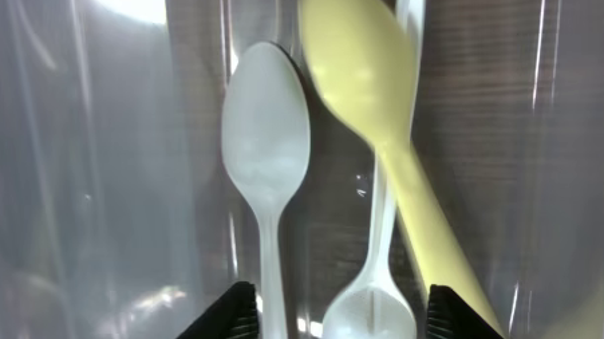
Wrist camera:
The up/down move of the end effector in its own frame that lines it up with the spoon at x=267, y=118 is 1.7 cm up.
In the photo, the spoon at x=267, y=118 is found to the left of the gripper.
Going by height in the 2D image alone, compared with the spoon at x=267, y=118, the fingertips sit lower.
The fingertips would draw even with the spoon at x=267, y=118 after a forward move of 6.9 cm.
